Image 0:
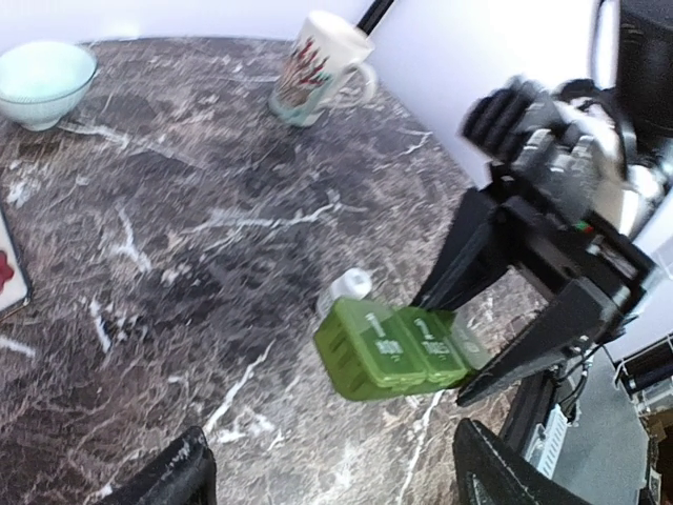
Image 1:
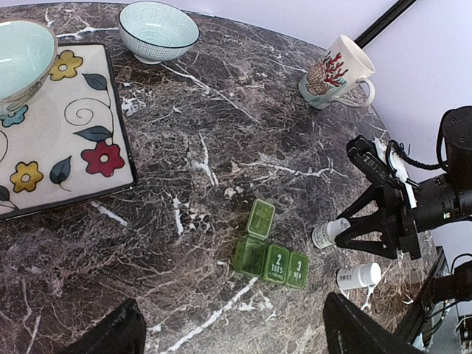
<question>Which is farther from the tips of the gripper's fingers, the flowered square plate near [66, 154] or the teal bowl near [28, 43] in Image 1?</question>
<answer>The teal bowl</answer>
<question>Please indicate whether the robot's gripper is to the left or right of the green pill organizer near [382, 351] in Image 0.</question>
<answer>Left</answer>
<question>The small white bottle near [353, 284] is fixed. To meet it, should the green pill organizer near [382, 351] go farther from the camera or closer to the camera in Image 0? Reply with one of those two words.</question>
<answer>Farther</answer>
